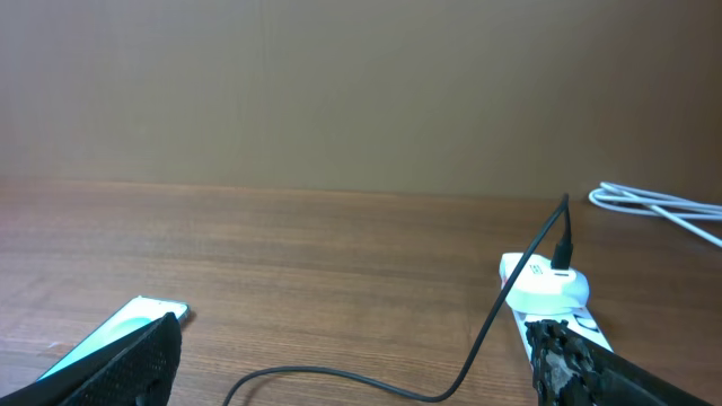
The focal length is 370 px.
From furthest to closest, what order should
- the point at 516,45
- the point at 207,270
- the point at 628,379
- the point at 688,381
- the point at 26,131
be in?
the point at 26,131 → the point at 516,45 → the point at 207,270 → the point at 688,381 → the point at 628,379

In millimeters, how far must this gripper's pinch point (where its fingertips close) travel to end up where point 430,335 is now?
270

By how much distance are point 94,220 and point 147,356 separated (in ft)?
1.928

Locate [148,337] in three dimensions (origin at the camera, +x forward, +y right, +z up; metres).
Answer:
(0.080, -0.046, -0.030)

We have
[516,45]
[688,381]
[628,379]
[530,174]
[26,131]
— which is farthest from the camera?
[26,131]

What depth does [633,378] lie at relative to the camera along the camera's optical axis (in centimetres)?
6.4

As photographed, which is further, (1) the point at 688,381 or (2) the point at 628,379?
(1) the point at 688,381

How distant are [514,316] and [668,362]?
0.124 m

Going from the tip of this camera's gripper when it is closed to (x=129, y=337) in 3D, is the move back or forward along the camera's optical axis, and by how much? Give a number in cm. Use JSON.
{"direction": "back", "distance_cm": 1.8}

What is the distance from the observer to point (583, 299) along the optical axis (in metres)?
0.320

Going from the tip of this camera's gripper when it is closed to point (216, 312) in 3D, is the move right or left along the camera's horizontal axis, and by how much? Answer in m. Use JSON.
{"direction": "left", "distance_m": 0.142}

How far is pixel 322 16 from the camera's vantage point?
1.754ft

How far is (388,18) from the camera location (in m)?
0.526

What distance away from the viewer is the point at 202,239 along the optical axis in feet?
1.639

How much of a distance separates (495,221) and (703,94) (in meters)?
0.345

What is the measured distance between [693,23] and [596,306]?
0.416m

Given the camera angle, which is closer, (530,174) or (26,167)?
(530,174)

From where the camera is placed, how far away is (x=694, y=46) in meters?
0.497

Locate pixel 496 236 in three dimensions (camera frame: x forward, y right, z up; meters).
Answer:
(0.503, 0.192, -0.047)

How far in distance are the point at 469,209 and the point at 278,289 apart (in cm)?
33.0

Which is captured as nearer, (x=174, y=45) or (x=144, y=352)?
(x=144, y=352)

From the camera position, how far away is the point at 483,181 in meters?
0.612

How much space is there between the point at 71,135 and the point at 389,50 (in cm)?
59.6

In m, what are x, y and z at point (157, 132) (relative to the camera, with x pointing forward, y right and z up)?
(0.644, -0.354, 0.123)

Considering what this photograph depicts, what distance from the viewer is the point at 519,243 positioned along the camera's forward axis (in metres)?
0.488

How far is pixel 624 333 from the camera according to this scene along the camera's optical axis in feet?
1.119

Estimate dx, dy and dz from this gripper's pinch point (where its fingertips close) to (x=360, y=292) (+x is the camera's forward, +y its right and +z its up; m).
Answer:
(0.302, 0.003, -0.063)
